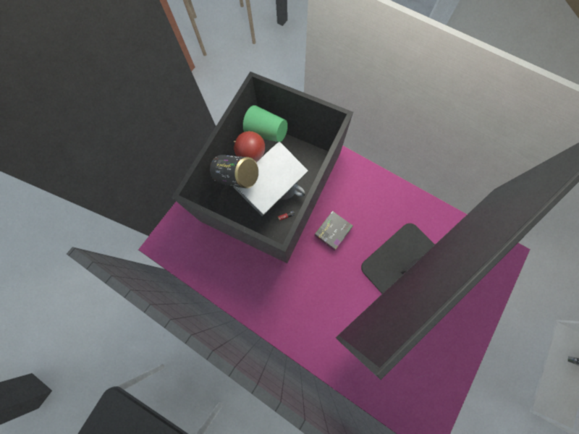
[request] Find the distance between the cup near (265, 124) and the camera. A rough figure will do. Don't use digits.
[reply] Seven hundred fifty-five millimetres
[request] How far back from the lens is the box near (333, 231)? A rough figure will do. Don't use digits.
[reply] Eight hundred sixty millimetres
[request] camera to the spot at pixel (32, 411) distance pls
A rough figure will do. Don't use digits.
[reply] One thousand five hundred fifty-eight millimetres
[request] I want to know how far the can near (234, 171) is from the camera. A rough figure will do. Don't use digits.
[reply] Six hundred seventy-three millimetres
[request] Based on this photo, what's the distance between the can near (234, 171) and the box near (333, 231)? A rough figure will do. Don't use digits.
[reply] Three hundred forty-eight millimetres
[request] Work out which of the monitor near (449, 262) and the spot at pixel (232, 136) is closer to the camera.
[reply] The monitor near (449, 262)
